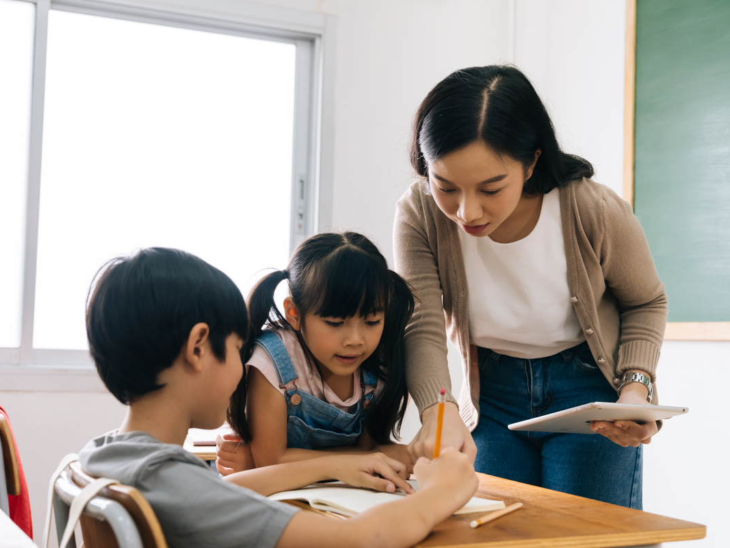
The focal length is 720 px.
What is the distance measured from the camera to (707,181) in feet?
7.81

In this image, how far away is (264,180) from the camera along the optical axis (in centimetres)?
319

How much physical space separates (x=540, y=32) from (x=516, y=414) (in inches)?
94.5

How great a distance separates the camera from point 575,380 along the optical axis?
1.39m

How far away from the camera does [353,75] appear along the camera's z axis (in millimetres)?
3183

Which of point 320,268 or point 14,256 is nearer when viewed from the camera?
point 320,268

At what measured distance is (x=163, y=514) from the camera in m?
0.75

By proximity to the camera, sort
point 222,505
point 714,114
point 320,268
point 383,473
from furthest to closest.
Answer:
1. point 714,114
2. point 320,268
3. point 383,473
4. point 222,505

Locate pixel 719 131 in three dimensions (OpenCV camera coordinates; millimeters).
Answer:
(1146, -462, 2348)

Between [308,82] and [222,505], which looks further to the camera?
[308,82]

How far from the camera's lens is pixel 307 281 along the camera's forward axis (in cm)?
132

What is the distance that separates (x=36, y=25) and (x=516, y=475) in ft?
8.13

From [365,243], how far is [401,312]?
0.15 m

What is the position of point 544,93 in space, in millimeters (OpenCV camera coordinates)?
(807, -813, 3252)

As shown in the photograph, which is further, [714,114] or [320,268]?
[714,114]

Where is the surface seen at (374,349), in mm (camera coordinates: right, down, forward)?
(18, 139, 1335)

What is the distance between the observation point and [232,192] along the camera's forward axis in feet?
10.3

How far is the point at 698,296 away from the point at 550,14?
1545 millimetres

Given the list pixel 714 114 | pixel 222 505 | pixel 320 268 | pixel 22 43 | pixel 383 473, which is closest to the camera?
pixel 222 505

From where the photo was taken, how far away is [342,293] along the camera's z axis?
4.16 feet

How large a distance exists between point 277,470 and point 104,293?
0.37m

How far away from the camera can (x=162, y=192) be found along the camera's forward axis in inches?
118

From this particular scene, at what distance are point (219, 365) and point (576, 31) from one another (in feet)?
8.78
